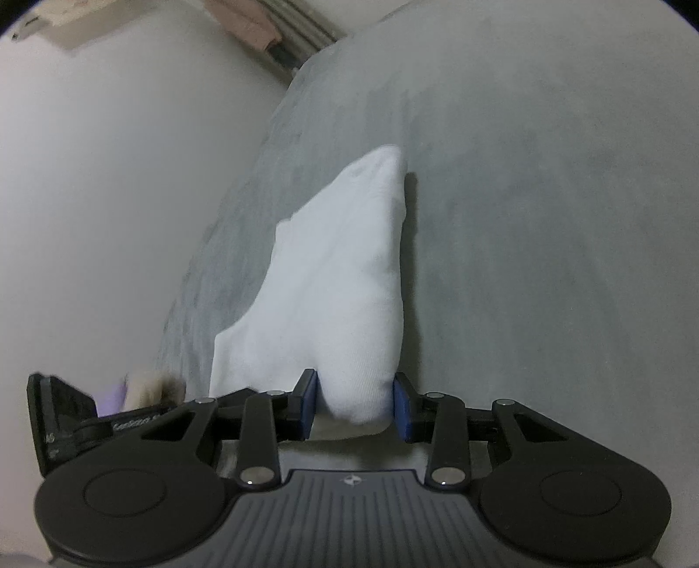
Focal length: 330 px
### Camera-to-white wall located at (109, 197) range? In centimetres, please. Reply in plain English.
In camera coordinates, the white wall located at (109, 197) has a depth of 105.9cm.

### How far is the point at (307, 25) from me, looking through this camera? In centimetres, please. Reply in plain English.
In this image, the depth of the point at (307, 25) is roughly 170.0cm.

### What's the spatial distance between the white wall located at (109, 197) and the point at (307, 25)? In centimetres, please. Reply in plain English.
Measured in 3D, the distance from the white wall located at (109, 197) to the point at (307, 25) is 182.0cm.

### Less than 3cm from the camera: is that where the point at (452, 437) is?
nope

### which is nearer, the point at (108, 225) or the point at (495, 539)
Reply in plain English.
Of the point at (495, 539) and the point at (108, 225), the one nearer the lens is the point at (495, 539).

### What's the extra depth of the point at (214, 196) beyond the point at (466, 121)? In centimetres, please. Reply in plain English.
From the viewpoint, the point at (214, 196) is farther than the point at (466, 121) by approximately 125.1cm.

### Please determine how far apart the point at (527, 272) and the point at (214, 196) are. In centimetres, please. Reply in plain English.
The point at (214, 196) lies at a distance from the point at (527, 272) of about 166.6cm.

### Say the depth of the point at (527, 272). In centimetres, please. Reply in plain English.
The camera is separated from the point at (527, 272) by 16.6cm.

